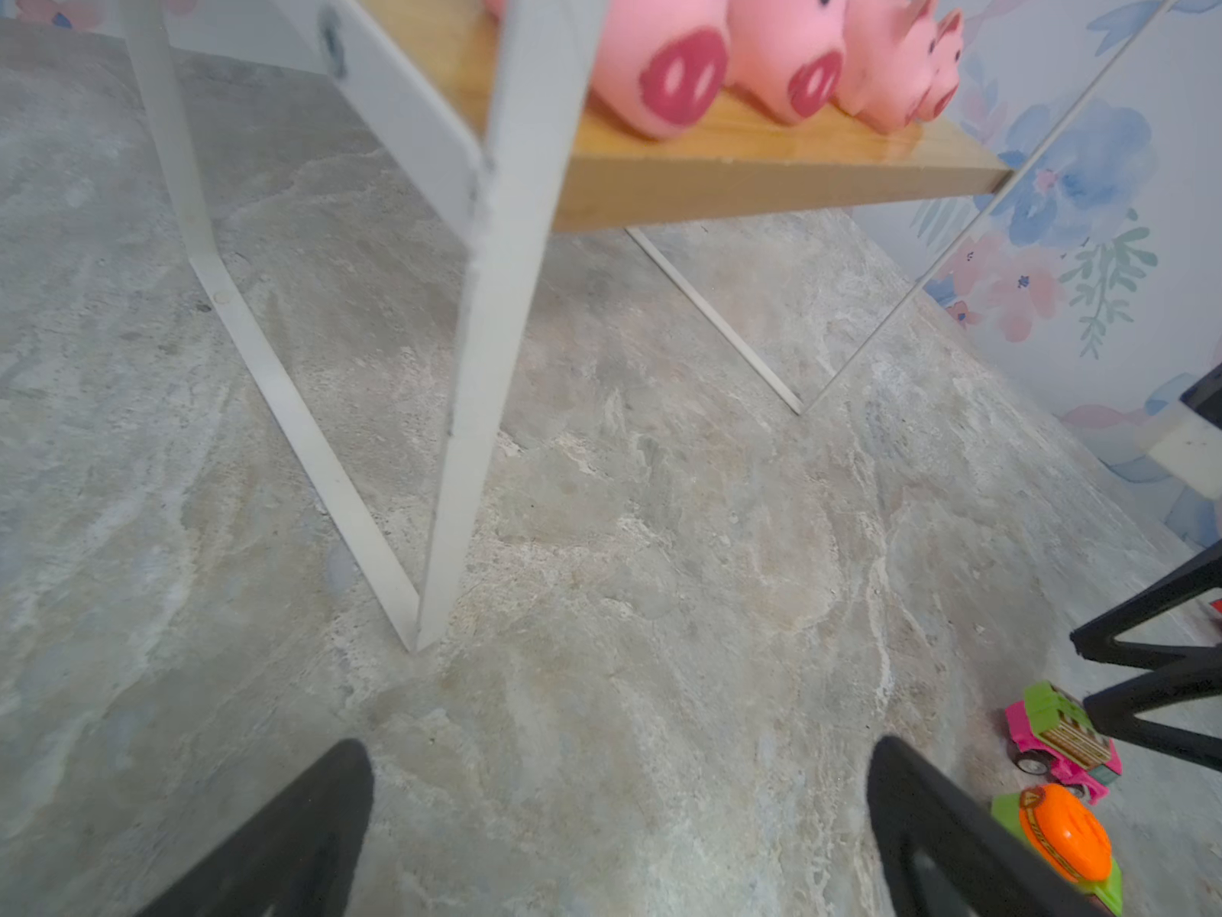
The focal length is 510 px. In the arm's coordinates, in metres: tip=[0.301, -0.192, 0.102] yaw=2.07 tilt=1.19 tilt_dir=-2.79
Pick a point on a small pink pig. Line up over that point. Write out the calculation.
Small pink pig: pixel (787, 46)
Going straight down, the gripper lands at: (512, 838)
Gap right in the image: about 0.008 m
Gap up in the image: about 0.111 m
Image right, in the arm's axes = (cos(yaw), sin(yaw)) = (cos(2.07), sin(2.07)) = (-0.479, 0.878)
Image up, in the arm's axes = (-sin(yaw), cos(yaw)) = (-0.878, -0.479)
Move = gap right * image right + gap up * image up = 0.008 * (-0.479, 0.878) + 0.111 * (-0.878, -0.479) = (-0.101, -0.046) m
Target = tip + move = (0.301, -0.192) + (-0.101, -0.046) = (0.200, -0.238) m
Distance to move = sqrt((-0.101)^2 + (-0.046)^2) = 0.111 m
Lined up before the move (within 0.02 m)? 0.111 >= 0.02, so no
